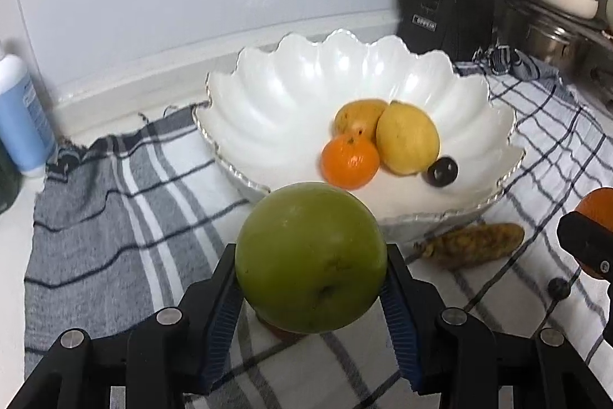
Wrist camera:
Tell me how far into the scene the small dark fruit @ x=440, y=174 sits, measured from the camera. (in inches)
The small dark fruit @ x=440, y=174 sits about 11.0 in away.

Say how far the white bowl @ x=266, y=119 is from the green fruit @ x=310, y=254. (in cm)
Just about 27.2 cm.

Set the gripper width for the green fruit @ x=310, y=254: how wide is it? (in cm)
Around 4.3 cm across.

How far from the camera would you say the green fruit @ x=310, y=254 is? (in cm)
8.7 cm from the camera.

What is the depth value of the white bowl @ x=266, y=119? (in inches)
Roughly 13.6 in from the viewpoint.

